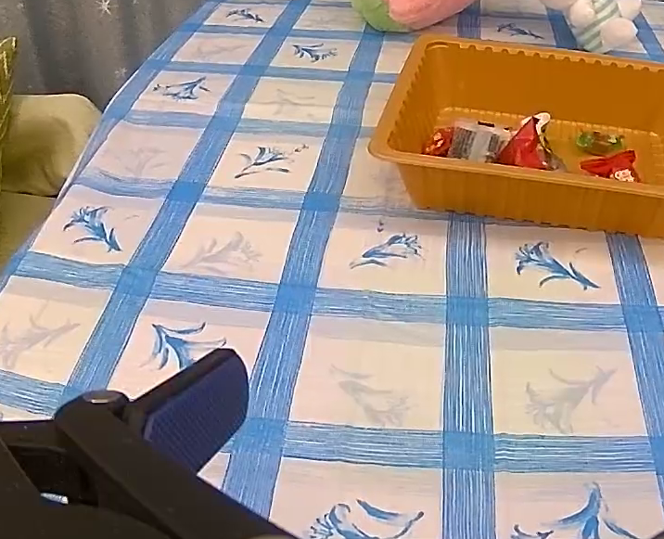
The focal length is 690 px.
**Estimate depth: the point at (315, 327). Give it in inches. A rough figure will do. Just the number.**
18

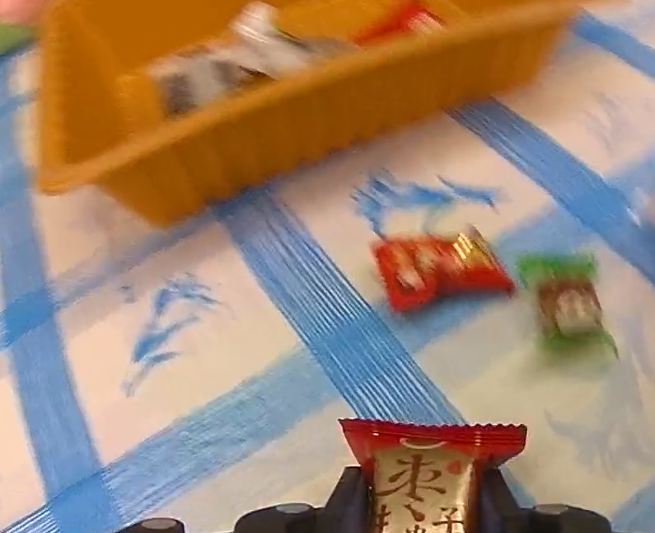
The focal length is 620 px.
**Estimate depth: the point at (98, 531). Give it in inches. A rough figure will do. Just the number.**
7

